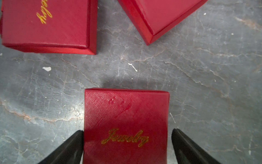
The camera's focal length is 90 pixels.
Query: Is the fingertip distance to the small red box at (126, 108) shorter than 17 millimetres? Yes or no?
Result: no
